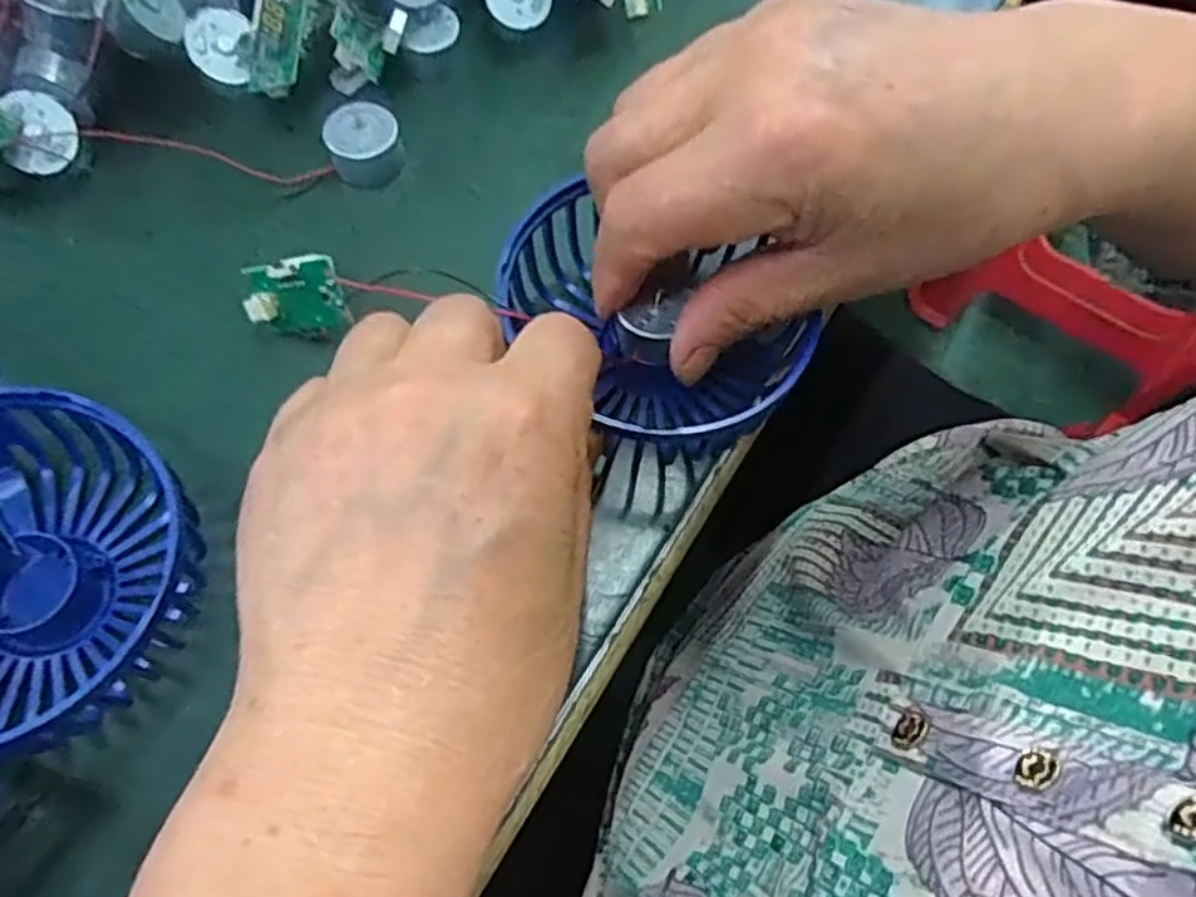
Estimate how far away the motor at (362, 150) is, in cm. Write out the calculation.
Edge pixels: (362, 100), (362, 189)
Actual span ≈ 3.0 cm
Apparent span = 189 - 100 = 89 px
Focal length ≈ 810 px
Depth = focal length * actual span / apparent span = 810 * 3.0 / 89 = 27.3 cm
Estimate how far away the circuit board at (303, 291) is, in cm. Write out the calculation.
Edge pixels: (242, 304), (347, 304)
Actual span ≈ 3.1 cm
Apparent span = 347 - 242 = 105 px
Depth = focal length * actual span / apparent span = 810 * 3.1 / 105 = 23.9 cm
